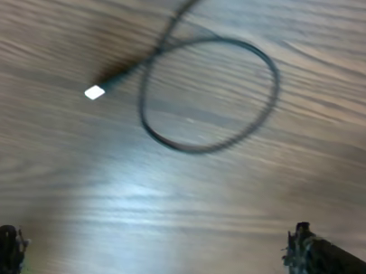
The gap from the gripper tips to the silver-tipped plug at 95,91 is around 18.5cm.
